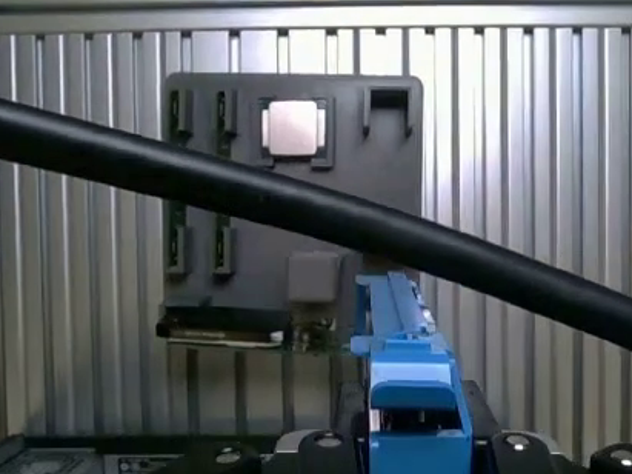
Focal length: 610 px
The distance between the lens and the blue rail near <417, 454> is 4.4in.
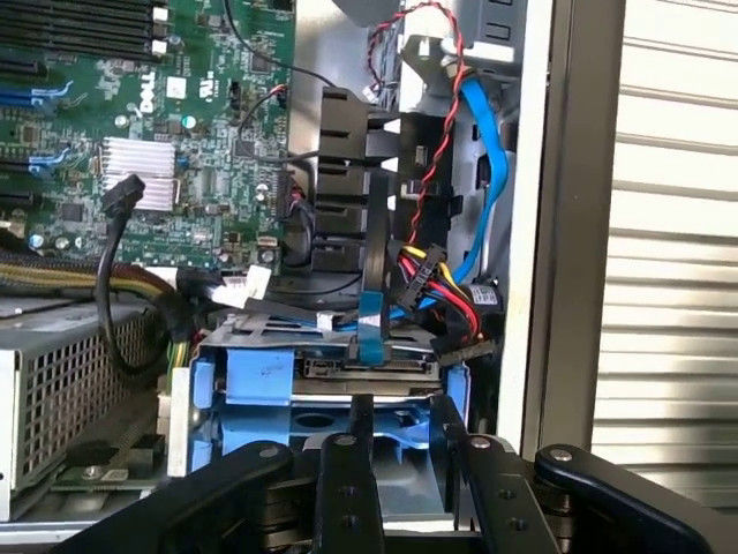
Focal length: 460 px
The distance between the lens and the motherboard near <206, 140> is 12.2in.
